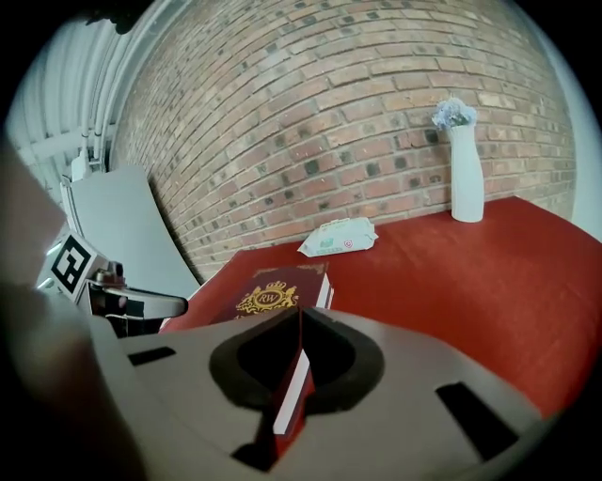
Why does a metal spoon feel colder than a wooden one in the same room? Metal conducts heat away from your hand faster than wood does.
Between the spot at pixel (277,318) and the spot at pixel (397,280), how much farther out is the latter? ~124 millimetres
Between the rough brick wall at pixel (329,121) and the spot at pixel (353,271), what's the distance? ~409 millimetres
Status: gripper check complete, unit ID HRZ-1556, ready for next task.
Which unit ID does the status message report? HRZ-1556
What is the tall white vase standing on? The red tabletop
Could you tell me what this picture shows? A wide-angle view past a gripper shows a red-covered table against a brick wall, with a white vase of pale blue flowers, a white packet and a dark red item with a gold crest.
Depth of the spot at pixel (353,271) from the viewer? ~277 millimetres
